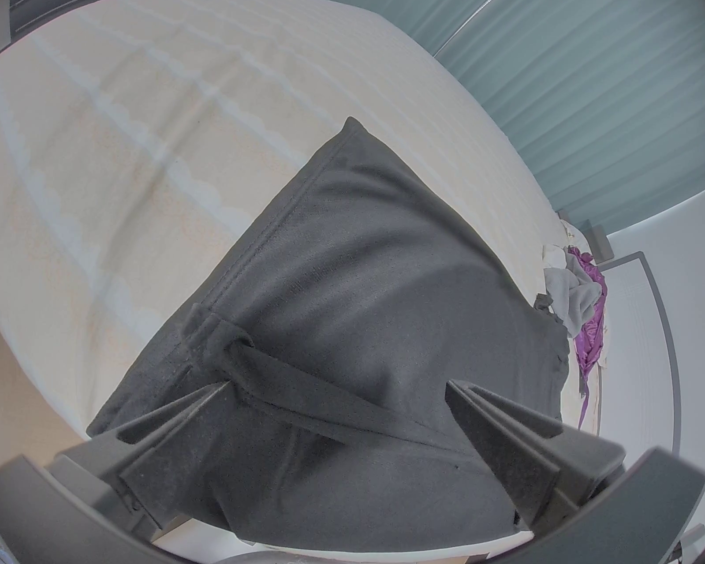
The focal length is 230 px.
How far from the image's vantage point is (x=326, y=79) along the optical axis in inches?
8.93

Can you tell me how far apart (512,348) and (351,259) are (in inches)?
9.66

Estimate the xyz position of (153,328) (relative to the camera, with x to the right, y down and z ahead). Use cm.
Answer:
(-9.9, 2.4, 9.0)

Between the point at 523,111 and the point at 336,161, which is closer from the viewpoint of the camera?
the point at 336,161

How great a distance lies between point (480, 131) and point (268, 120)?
2.259ft

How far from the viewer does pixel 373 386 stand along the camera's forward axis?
137 mm

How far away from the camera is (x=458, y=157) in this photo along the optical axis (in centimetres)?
35.7

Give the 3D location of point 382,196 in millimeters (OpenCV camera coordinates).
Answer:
(27, -76, 196)

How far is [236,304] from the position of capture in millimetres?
111

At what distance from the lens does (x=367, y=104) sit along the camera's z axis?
25.3cm

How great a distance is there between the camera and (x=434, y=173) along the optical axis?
0.279 metres

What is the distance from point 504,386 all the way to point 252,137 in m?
0.352

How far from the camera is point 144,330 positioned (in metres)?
0.087

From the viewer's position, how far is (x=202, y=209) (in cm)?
11.8

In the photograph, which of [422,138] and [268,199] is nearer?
[268,199]

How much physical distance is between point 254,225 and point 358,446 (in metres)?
0.150

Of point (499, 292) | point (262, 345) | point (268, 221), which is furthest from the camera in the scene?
point (499, 292)

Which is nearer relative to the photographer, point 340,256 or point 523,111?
point 340,256

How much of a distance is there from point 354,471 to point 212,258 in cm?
15.2

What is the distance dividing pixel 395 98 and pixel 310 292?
1.200ft

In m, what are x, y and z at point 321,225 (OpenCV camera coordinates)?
(-0.021, -0.039, 0.154)

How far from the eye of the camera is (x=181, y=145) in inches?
4.62

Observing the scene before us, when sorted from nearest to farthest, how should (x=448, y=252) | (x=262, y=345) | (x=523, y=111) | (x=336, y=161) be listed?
1. (x=262, y=345)
2. (x=336, y=161)
3. (x=448, y=252)
4. (x=523, y=111)
